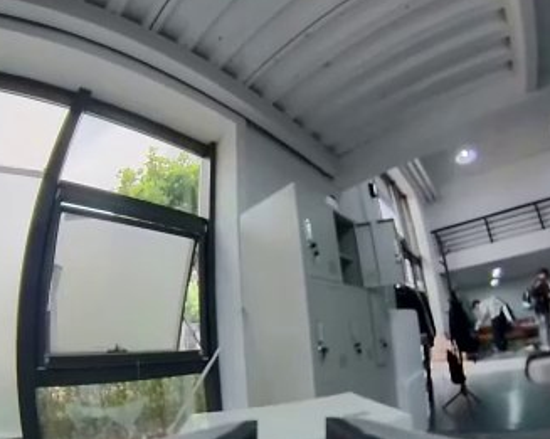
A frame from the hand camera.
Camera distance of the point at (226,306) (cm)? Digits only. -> 126
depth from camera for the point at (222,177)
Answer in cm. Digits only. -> 164
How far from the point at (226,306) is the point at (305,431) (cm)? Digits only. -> 102
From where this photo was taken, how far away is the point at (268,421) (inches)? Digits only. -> 15
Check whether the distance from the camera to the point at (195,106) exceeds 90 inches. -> no
